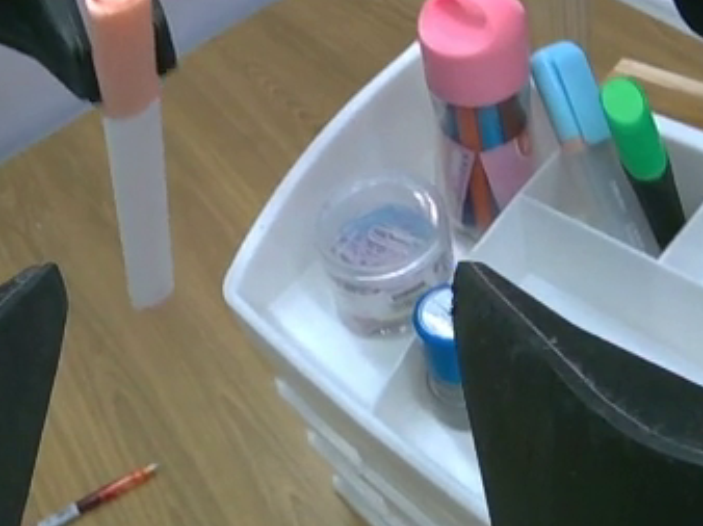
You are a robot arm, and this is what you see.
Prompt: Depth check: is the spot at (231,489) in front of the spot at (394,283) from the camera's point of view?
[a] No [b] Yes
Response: [a] No

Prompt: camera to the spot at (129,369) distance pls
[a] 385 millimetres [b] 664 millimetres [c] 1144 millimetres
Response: [b] 664 millimetres

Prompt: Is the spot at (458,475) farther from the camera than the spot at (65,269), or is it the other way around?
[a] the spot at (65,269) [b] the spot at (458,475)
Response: [a] the spot at (65,269)

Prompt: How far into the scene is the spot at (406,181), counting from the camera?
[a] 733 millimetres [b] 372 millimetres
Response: [b] 372 millimetres

